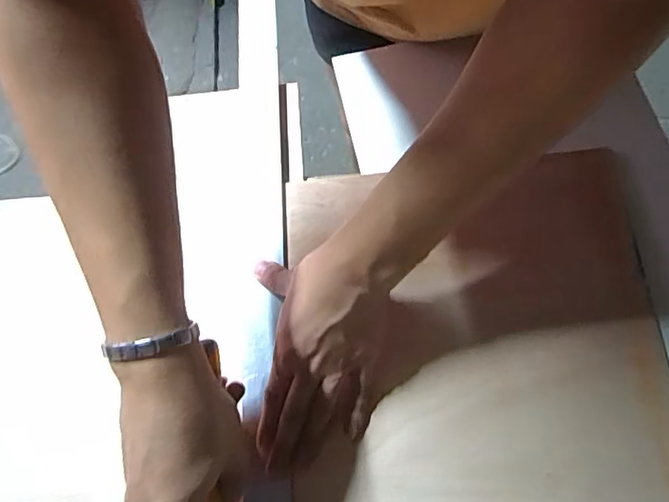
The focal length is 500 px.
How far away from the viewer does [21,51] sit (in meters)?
0.28

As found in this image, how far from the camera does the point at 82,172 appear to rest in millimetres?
297

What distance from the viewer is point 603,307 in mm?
397

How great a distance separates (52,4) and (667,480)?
1.658 ft

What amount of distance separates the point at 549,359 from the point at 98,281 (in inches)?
12.93

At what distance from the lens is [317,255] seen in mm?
358

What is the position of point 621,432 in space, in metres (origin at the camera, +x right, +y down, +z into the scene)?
(0.225, 0.142, 0.369)

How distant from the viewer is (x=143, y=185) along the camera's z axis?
30.8 cm

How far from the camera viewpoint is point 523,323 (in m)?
0.41

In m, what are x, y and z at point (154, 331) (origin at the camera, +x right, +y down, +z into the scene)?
(-0.098, 0.045, 0.301)

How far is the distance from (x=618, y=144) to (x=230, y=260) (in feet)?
1.21

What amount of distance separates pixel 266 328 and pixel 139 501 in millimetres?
152

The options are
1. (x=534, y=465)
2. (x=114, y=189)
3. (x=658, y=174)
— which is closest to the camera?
(x=114, y=189)

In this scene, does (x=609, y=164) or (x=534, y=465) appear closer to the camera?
(x=534, y=465)

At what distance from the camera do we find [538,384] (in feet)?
1.29

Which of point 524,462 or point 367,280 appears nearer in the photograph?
point 367,280

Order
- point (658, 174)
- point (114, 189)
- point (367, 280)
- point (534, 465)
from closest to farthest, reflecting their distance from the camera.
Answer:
point (114, 189), point (367, 280), point (534, 465), point (658, 174)

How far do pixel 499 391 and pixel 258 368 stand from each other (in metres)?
0.20

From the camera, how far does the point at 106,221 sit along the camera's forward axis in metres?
0.30

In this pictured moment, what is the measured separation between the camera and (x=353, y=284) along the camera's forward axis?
0.34 m

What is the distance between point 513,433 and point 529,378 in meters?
0.04

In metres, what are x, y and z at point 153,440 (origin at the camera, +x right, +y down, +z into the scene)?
(-0.102, 0.110, 0.314)
